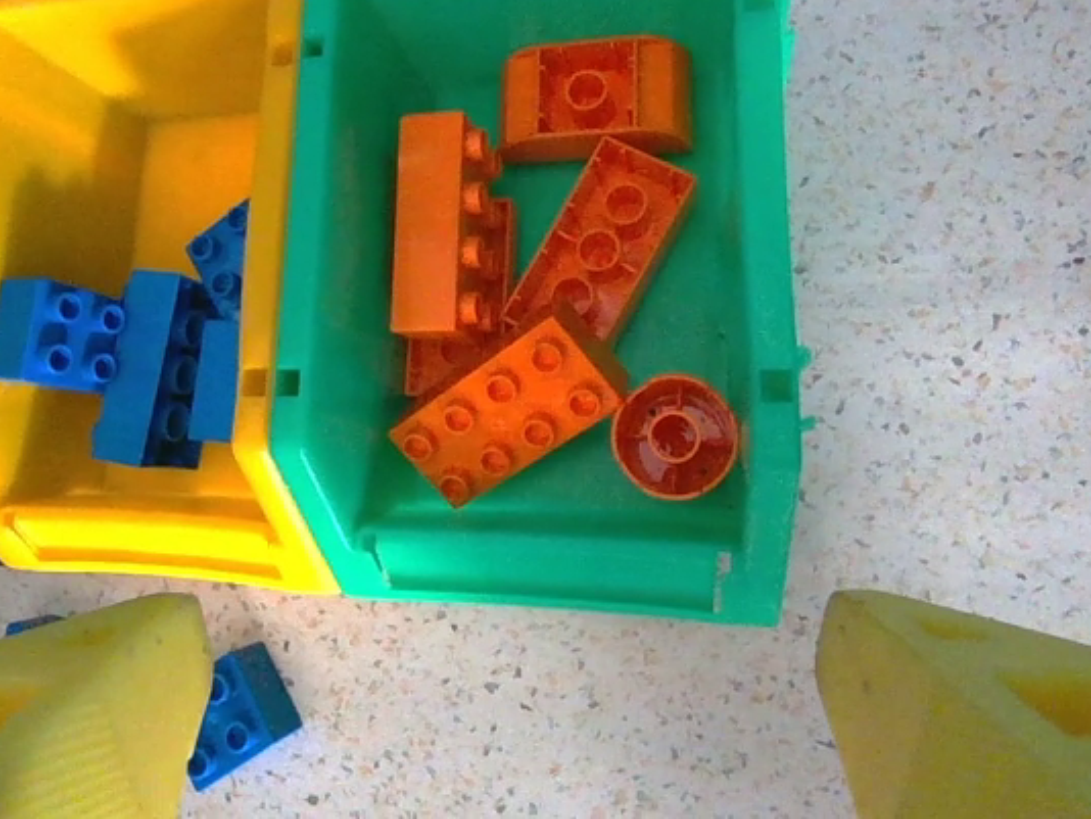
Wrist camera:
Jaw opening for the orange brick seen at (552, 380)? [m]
0.03
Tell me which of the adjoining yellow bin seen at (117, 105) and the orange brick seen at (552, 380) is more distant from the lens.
adjoining yellow bin
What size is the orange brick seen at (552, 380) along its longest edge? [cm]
6
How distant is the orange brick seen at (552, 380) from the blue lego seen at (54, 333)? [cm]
15
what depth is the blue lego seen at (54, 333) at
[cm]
24
